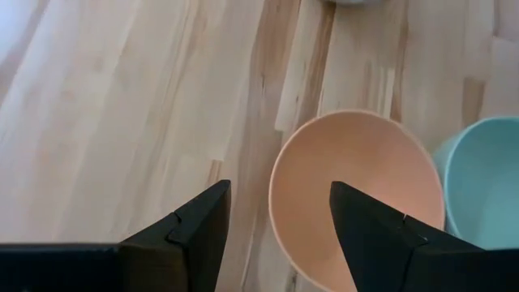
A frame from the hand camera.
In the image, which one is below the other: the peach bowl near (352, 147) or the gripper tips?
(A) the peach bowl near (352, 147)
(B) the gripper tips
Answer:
B
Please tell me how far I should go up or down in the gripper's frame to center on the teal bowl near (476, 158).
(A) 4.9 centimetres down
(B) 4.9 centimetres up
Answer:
A
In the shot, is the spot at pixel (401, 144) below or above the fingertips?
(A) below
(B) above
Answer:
B
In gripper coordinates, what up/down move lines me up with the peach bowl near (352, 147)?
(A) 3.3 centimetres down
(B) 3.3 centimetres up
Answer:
A
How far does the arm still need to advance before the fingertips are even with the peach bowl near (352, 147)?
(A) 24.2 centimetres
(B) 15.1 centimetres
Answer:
B
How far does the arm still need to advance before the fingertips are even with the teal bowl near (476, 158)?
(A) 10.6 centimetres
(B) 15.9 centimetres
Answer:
B
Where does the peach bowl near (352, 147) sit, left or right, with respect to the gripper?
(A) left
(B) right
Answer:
B
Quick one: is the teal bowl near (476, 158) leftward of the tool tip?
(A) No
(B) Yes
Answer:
A
